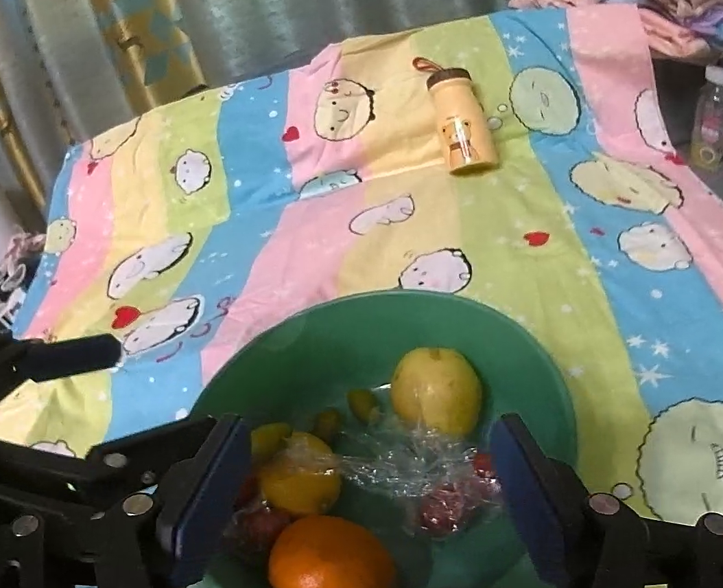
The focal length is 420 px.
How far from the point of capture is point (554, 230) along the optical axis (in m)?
0.378

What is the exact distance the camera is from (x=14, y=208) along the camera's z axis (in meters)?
1.003

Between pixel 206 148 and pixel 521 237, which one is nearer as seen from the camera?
pixel 521 237

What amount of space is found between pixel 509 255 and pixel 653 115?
38.2cm

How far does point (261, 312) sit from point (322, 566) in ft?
0.788

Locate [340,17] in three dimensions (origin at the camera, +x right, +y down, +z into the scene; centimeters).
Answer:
(-5.2, -64.1, 83.6)

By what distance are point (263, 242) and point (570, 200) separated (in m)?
0.349

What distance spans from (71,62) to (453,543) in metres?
1.281

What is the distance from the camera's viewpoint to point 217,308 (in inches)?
15.48

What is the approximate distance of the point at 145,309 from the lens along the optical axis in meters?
0.448

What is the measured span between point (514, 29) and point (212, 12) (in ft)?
2.334

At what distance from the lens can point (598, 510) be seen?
67 mm

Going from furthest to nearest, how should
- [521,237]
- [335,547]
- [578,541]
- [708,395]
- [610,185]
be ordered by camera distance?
[610,185], [521,237], [708,395], [335,547], [578,541]

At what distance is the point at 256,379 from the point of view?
26.1 centimetres

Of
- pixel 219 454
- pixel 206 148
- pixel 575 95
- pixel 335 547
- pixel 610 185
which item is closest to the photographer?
pixel 219 454

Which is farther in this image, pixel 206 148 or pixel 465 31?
pixel 206 148

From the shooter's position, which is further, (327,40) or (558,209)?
(327,40)

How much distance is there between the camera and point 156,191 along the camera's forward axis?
63.0 cm

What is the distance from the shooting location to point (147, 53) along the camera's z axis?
849 mm

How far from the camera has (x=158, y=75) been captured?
89.0 centimetres

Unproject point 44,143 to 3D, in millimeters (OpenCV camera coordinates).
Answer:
(-899, -436, 904)

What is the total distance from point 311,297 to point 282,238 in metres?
0.137

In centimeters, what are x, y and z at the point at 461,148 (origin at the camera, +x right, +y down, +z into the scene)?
(12.0, -17.6, 48.4)
